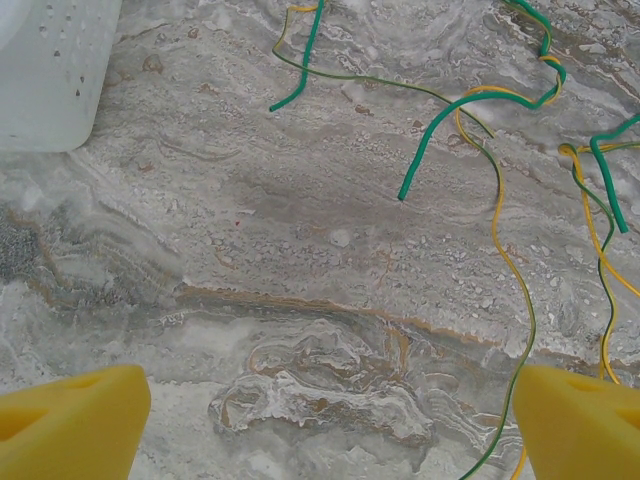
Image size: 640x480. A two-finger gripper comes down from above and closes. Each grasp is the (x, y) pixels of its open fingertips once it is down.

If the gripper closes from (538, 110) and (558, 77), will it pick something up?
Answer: No

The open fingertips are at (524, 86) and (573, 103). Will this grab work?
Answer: Yes

